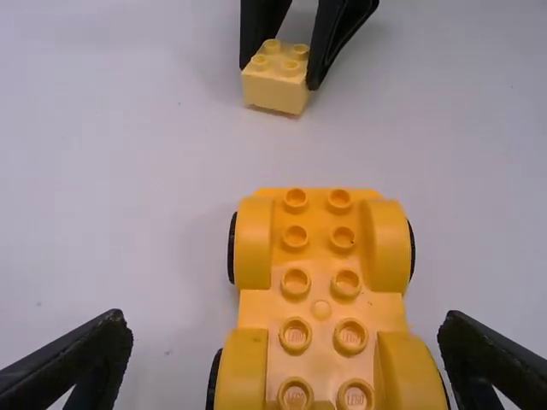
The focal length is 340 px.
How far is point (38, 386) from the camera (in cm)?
6.1
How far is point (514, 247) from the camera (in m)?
0.14
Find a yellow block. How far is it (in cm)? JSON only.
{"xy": [274, 74], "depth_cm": 17.0}
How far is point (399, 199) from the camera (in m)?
0.15
